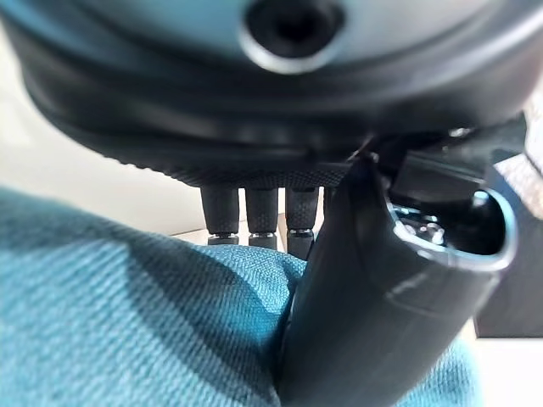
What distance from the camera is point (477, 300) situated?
5.8 centimetres

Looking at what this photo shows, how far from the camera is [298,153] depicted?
6.6 cm

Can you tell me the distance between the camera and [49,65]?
47 mm

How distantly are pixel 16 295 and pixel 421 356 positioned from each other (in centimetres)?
9.0

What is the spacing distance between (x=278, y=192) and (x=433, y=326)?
0.309 feet

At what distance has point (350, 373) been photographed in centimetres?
7.4

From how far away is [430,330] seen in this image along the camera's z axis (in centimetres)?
6.2

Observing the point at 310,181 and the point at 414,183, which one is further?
the point at 310,181

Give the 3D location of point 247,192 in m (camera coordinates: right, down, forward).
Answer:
(-0.018, -0.010, 0.131)

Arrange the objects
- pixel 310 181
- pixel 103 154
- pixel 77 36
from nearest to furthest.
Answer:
1. pixel 77 36
2. pixel 103 154
3. pixel 310 181

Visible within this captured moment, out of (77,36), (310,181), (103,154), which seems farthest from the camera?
(310,181)

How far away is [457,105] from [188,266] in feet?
0.24

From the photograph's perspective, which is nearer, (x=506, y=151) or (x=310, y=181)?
(x=506, y=151)

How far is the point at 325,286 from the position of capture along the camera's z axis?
0.07 meters

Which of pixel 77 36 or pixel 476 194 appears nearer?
pixel 77 36

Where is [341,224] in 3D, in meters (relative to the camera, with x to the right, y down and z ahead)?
(0.016, 0.003, 0.071)

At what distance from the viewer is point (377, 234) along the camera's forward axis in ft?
0.20

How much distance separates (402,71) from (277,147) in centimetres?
3.0

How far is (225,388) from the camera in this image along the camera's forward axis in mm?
64

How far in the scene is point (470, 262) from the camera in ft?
0.17

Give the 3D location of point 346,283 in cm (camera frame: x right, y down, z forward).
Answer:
(1.7, 1.9, 6.8)

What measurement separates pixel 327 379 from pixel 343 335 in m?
0.02

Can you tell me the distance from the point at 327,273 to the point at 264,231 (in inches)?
3.01
